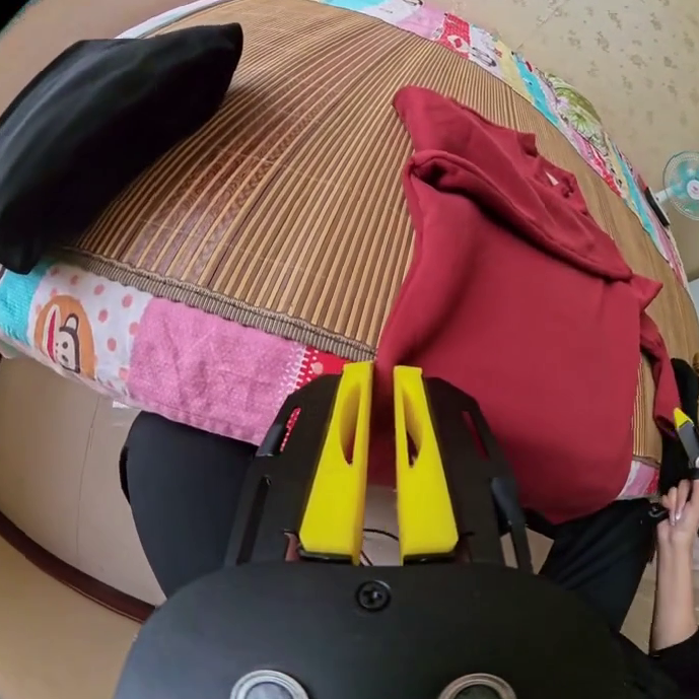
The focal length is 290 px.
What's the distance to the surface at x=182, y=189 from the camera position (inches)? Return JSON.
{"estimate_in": 9.3}
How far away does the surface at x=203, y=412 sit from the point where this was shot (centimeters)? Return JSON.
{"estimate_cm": 21.0}
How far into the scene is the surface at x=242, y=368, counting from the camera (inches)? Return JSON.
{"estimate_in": 8.4}
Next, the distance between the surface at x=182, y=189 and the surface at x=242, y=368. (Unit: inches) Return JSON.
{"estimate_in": 7.6}
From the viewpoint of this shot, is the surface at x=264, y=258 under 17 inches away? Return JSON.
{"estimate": true}
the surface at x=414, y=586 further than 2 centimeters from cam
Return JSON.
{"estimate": true}
